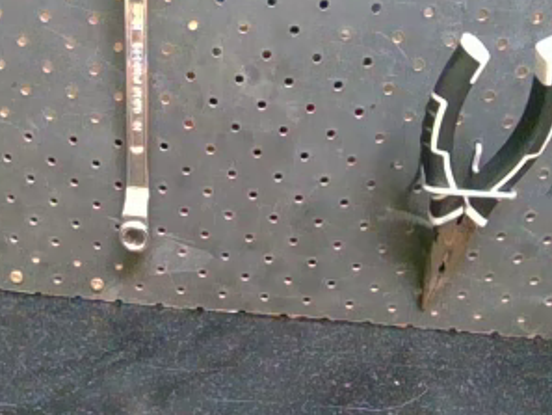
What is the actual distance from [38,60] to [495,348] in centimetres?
31.3

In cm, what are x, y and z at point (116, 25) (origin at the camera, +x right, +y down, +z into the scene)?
(-8.4, -9.5, 31.1)

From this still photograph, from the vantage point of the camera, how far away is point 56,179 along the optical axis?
0.34 m

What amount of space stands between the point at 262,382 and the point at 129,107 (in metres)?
0.17

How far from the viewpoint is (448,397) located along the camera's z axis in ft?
1.10

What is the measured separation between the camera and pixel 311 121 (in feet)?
1.10

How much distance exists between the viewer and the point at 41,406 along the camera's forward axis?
0.29 metres

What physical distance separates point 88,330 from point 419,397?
0.624ft

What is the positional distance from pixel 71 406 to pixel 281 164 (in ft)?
0.56

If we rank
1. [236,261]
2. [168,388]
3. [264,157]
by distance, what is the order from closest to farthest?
[168,388], [264,157], [236,261]

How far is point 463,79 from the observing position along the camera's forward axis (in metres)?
0.29

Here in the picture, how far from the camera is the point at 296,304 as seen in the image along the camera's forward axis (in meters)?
0.38

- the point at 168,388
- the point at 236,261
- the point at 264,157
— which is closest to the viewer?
the point at 168,388

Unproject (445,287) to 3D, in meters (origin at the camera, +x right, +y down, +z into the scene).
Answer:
(0.099, 0.048, 0.376)

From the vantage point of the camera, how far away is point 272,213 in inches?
13.94

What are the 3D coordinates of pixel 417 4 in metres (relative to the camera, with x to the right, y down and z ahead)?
(0.068, -0.099, 0.315)

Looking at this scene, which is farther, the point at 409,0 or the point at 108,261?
the point at 108,261

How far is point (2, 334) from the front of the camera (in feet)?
1.09

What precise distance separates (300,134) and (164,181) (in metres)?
0.08

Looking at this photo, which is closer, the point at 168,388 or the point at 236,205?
the point at 168,388

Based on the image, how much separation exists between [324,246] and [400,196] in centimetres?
5.1

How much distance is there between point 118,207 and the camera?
0.35m

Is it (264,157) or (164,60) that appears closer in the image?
(164,60)
